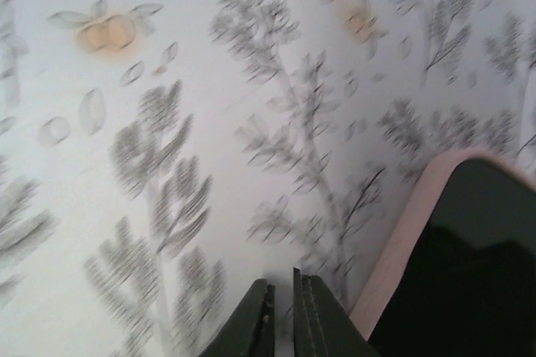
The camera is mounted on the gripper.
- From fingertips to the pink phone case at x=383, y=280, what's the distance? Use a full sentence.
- The distance from the fingertips to the pink phone case at x=383, y=280 is 2.9 cm.
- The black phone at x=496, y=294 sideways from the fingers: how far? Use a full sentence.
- Laterally, the black phone at x=496, y=294 lies away from the gripper tips by 6.4 cm to the right.
